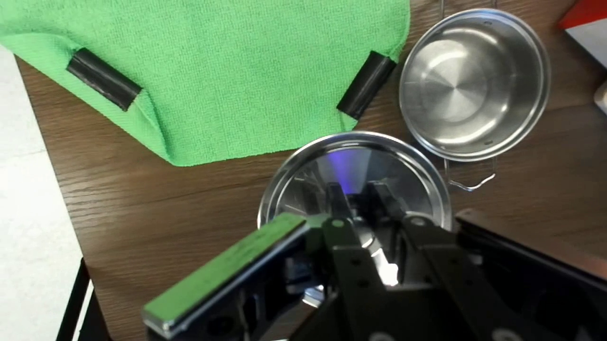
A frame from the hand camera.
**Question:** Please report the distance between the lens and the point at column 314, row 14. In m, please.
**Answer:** Its depth is about 0.258m.

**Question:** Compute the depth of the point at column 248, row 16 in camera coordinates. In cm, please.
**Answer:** Looks like 25.7cm.

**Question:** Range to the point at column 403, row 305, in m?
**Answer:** I'd say 0.086m.

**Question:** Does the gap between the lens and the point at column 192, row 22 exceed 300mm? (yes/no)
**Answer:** no

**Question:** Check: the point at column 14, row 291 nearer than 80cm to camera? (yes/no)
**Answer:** no

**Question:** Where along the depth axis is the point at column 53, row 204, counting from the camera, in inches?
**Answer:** Depth: 40.5in.

